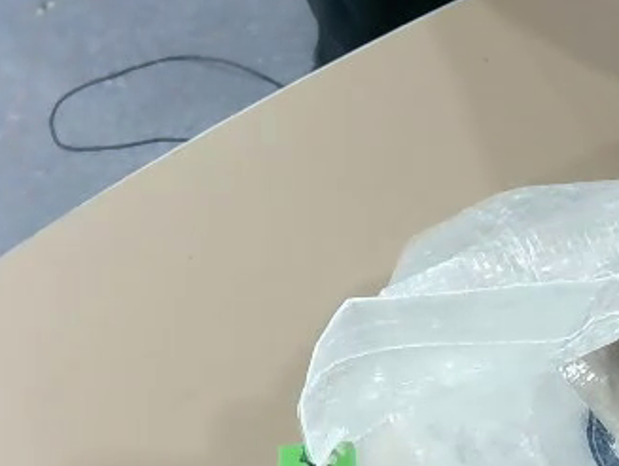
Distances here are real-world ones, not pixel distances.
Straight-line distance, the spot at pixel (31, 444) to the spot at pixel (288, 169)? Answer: 8.2 inches.
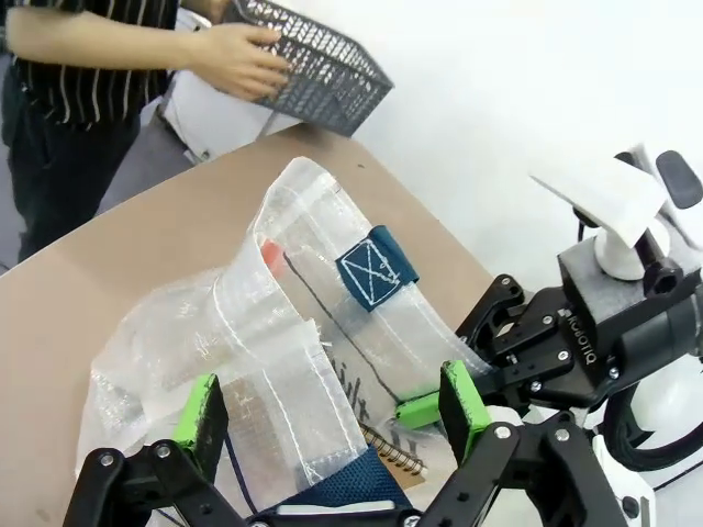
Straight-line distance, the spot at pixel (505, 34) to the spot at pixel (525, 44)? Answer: 2.8 inches.
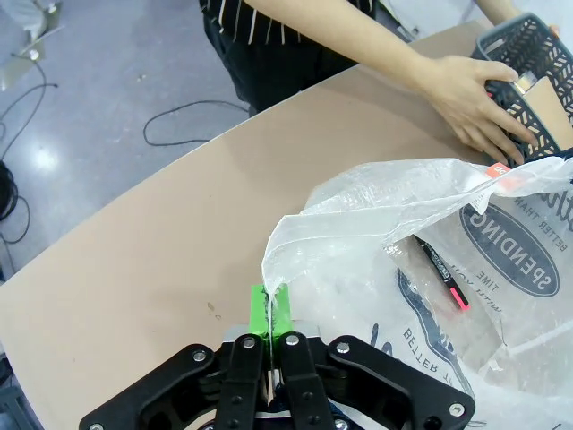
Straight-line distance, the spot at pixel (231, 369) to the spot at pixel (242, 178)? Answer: 11.7 inches.
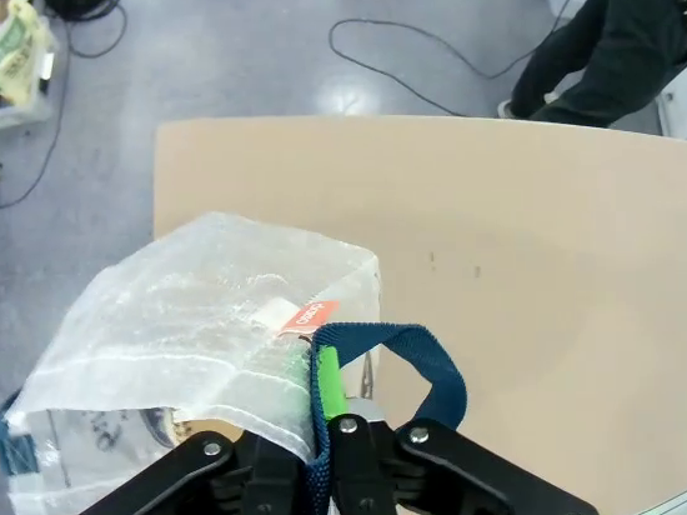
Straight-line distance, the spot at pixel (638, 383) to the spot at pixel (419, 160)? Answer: 17.2 inches.
